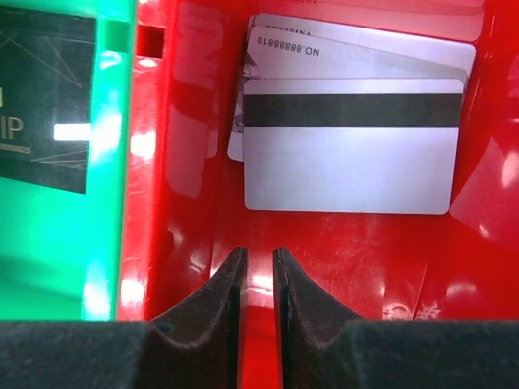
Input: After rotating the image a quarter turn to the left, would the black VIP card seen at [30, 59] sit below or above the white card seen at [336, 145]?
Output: below
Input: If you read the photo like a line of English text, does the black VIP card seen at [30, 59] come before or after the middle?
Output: before
